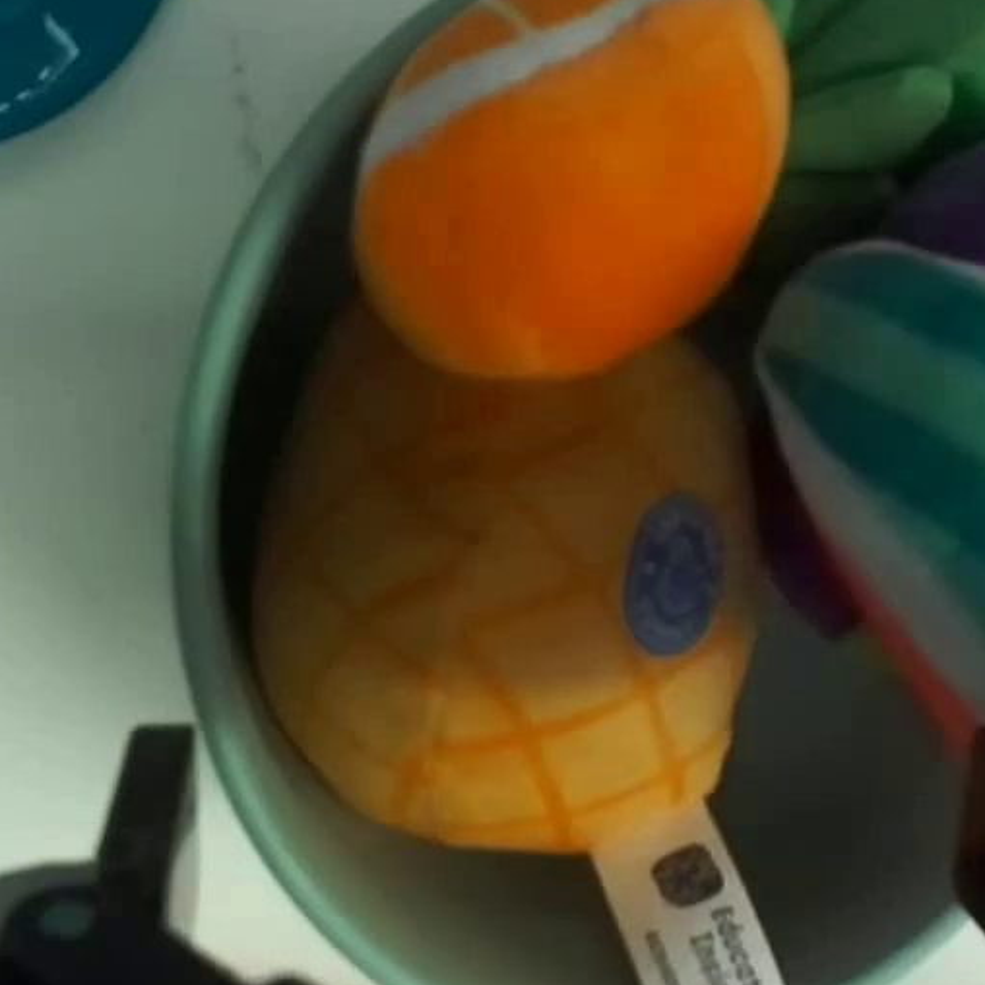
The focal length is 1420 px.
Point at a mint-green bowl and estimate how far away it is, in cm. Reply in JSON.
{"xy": [477, 927], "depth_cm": 20.8}
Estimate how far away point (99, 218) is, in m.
0.253
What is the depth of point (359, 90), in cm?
18.1
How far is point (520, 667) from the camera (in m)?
0.184
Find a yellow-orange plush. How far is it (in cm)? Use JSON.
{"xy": [572, 148], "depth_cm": 16.0}
